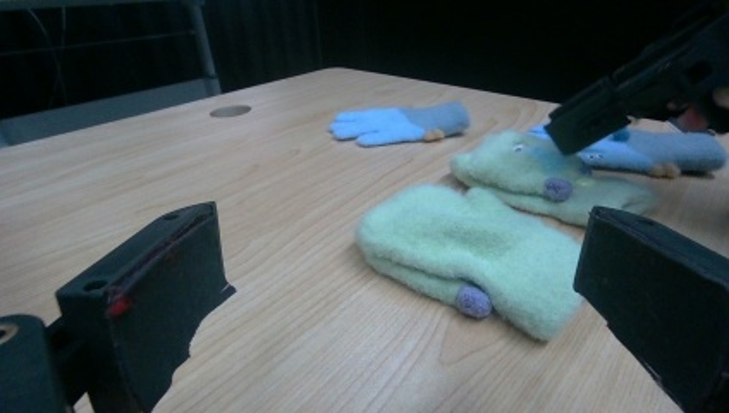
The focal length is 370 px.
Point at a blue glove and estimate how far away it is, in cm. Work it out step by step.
Position in the image: (385, 124)
Edge pixels: (330, 130), (467, 119)
Size in the image = √((467 - 330)² + (130 - 119)²) = 137 px
Physical size ≈ 13.0 cm
Distance from the camera = focal length × physical size / size in the image = 370 × 13.0 / 137 = 35.1 cm
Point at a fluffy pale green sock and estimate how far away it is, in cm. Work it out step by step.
Position in the image: (446, 240)
Edge pixels: (380, 205), (578, 304)
Size in the image = √((578 - 380)² + (304 - 205)²) = 221 px
Physical size ≈ 10.2 cm
Distance from the camera = focal length × physical size / size in the image = 370 × 10.2 / 221 = 17.1 cm
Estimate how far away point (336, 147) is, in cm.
34.2
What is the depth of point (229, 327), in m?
0.169
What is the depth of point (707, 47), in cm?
17.2
